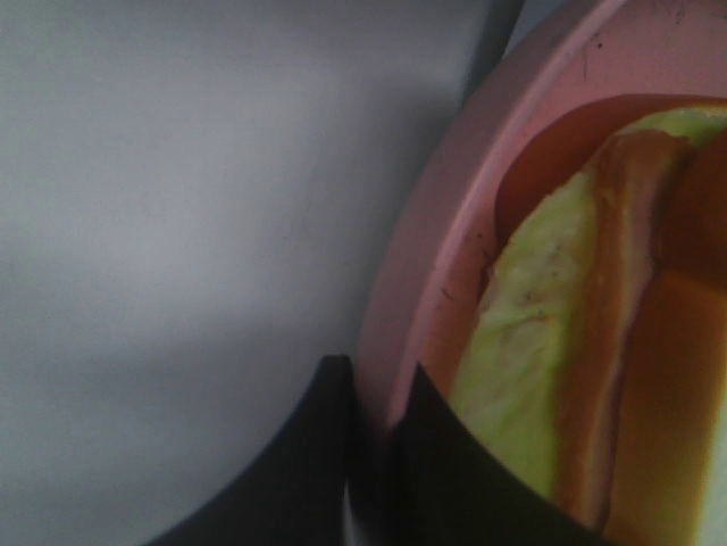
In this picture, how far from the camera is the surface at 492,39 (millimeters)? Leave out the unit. 244
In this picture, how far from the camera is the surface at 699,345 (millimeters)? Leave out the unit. 108
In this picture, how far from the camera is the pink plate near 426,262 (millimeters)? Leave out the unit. 91
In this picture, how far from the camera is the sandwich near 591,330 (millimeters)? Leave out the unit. 114
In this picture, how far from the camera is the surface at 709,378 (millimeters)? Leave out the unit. 106
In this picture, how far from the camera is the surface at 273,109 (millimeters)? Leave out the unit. 195
